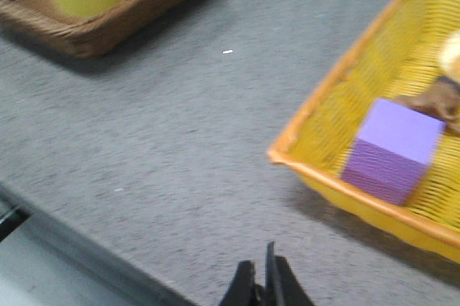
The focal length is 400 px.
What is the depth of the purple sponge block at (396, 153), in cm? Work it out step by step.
Real size ≈ 5.8 cm
Edge pixels: (356, 138), (428, 166)
Size in the image = √((428 - 356)² + (166 - 138)²) = 77 px
Depth = focal length × real size / size in the image = 400 × 5.8 / 77 = 30.1 cm
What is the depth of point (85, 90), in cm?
46.5
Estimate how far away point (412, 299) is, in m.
0.32
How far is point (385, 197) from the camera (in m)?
0.35
